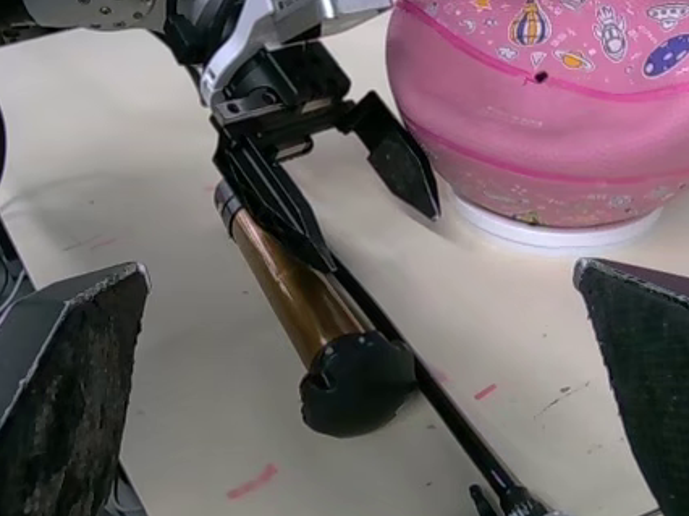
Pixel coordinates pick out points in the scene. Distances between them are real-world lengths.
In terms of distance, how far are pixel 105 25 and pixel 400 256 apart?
7.22 inches

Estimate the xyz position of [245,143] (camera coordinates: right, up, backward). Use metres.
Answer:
(-0.045, 0.053, -0.287)

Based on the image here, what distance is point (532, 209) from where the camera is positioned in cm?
29.8

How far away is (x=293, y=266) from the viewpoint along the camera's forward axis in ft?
0.892

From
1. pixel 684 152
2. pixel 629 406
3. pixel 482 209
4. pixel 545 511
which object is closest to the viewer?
pixel 629 406

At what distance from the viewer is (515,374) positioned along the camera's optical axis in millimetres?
254

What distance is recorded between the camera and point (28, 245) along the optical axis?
1.156 ft

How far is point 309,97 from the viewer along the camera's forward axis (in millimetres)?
285

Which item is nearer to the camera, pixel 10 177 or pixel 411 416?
pixel 411 416

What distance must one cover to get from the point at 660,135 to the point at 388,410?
0.152m

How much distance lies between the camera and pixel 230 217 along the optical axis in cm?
31.9

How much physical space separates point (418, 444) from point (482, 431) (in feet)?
0.079

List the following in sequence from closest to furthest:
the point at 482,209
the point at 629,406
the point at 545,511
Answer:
the point at 629,406 < the point at 545,511 < the point at 482,209

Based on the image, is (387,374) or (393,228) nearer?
(387,374)

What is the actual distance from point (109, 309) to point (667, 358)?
0.071 metres

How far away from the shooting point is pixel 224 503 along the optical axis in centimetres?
21.3

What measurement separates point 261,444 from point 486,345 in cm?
10.1

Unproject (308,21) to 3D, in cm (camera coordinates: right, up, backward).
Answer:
(-1.4, 9.5, -25.2)

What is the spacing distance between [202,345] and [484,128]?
15.8cm

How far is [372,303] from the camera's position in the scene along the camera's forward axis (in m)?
0.278

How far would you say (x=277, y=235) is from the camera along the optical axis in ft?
0.926

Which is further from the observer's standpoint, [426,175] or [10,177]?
[10,177]

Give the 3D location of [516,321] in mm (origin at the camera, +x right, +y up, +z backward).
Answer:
(74, -27, -278)
